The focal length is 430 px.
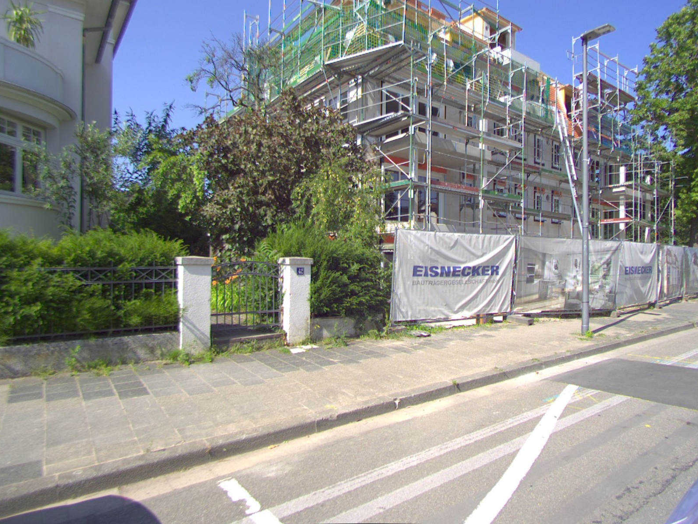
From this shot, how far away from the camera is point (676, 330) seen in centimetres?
956

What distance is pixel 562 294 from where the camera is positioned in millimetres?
10447

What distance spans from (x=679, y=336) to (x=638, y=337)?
1091 mm

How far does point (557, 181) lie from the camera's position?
23580 millimetres

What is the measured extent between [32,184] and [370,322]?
7.51 m

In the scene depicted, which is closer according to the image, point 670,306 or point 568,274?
point 568,274

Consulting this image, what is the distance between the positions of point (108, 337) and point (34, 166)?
7668mm

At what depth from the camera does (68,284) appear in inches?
225

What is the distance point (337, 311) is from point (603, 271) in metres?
7.38

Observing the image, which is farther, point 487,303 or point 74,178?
point 74,178

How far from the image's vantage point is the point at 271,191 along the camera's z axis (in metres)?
10.1

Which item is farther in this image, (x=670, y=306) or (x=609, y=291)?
(x=670, y=306)

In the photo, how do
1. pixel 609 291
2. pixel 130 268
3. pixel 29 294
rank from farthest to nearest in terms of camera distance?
pixel 609 291, pixel 130 268, pixel 29 294

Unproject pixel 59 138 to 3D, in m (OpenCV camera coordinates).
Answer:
(-7.35, -3.03, 11.34)

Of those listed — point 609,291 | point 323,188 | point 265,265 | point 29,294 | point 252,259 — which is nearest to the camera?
point 29,294

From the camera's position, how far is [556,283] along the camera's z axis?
10.4 m

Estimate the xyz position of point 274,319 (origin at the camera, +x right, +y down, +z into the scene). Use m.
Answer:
(-1.28, 0.96, 7.60)

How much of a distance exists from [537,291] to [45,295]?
950 centimetres

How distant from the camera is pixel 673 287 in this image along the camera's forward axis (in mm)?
14269

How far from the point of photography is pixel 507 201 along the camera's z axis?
1699 cm

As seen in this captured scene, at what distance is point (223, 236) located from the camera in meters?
10.7

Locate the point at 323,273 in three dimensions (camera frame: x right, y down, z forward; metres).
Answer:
(-0.45, 0.19, 7.59)

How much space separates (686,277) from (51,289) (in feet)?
62.3
